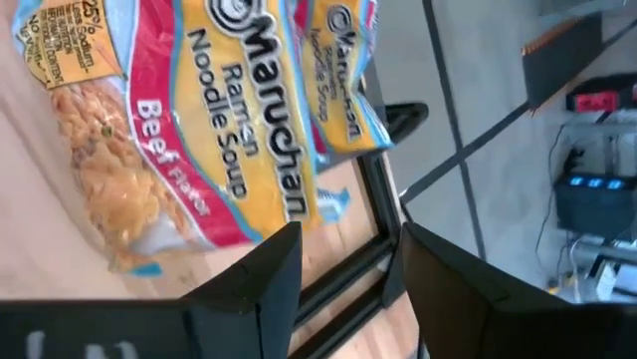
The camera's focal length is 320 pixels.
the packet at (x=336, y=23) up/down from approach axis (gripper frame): Up: 3 inches.
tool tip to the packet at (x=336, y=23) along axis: 6 inches.
